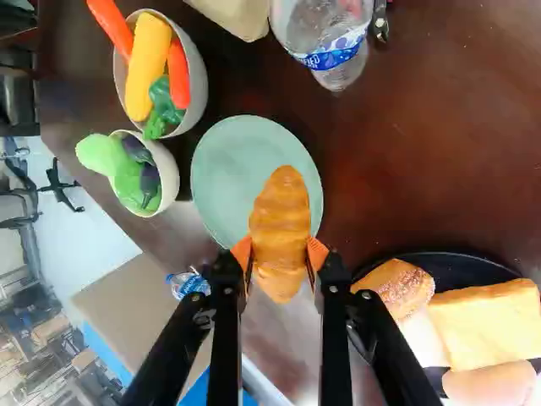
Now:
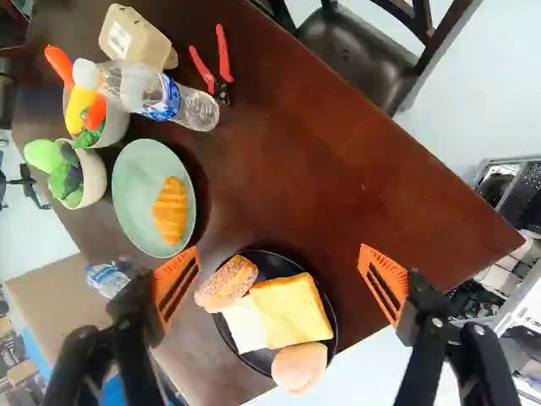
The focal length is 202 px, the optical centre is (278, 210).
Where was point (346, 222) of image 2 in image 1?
out of view
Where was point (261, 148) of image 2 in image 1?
[445, 101]
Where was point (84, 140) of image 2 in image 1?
[156, 128]
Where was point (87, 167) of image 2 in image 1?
[161, 164]
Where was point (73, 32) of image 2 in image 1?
out of view
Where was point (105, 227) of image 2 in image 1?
[181, 232]
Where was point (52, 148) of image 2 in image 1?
[111, 143]
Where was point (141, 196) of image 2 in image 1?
[231, 192]
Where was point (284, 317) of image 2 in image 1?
[484, 337]
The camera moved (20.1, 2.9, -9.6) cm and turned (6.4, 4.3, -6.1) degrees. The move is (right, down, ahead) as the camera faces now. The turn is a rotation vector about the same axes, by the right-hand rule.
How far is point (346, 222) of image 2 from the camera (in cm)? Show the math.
In image 1: out of view, so can't triangulate
Depth ≈ 30.1 cm
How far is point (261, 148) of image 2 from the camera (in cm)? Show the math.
In image 1: (445, 101)
Lens distortion: small
Without the rotation = (445, 101) rotated by (-6.4, -4.3, 6.1) degrees = (423, 149)
Disparity in x = 423 - 261 = 162 px
Pixels from centre = 423 - 278 = 145 px
Depth = (focal length · move right - pixels from centre · move ahead) / disparity = (202 · 20.1 - 145 · (-9.6)) / 162 = (4060.2 - (-1392)) / 162 = 5452.2 / 162 = 33.7 cm
